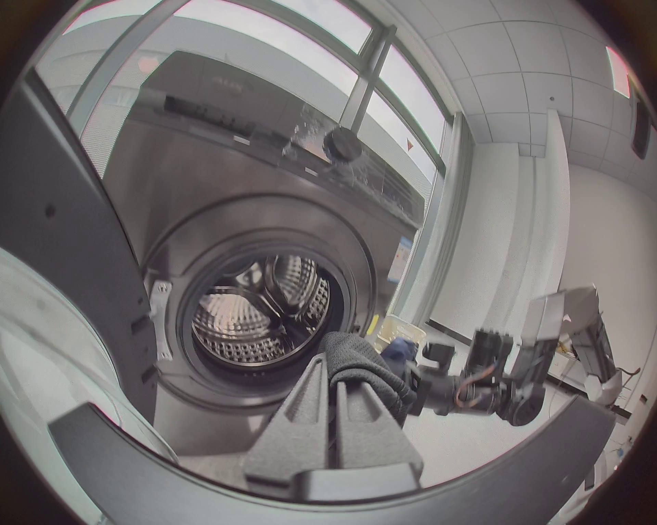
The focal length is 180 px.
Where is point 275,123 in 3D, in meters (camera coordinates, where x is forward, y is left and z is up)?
(0.182, 0.066, 0.174)

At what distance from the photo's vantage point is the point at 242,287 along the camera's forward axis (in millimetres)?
510

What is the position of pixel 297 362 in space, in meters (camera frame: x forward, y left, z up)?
(0.388, 0.074, -0.241)

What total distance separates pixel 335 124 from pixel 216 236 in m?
0.237

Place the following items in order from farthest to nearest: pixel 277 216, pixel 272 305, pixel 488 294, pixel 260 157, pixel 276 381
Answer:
pixel 488 294 > pixel 272 305 > pixel 276 381 > pixel 277 216 > pixel 260 157

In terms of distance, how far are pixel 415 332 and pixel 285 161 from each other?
101.4 centimetres

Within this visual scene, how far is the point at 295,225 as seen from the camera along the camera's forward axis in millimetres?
258

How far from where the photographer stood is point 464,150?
1715 millimetres

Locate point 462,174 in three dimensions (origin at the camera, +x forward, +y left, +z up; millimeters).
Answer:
(1770, -1702, 1108)

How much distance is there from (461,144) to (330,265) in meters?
2.578

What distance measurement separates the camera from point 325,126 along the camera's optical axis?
0.224 m

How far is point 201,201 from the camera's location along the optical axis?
17.6 cm

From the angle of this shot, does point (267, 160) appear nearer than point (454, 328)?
Yes

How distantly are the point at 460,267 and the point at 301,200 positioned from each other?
8.129 feet

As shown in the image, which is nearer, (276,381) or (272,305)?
(276,381)

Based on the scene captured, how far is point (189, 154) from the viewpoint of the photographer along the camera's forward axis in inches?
5.94

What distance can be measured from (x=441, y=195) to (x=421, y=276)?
965mm

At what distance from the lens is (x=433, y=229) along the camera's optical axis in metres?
1.769

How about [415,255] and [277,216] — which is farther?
[415,255]

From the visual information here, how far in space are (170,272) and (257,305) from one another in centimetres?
39.8

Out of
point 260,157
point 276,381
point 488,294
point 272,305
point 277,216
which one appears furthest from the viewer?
point 488,294

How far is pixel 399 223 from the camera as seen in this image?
37.2cm

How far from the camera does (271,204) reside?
22.7cm
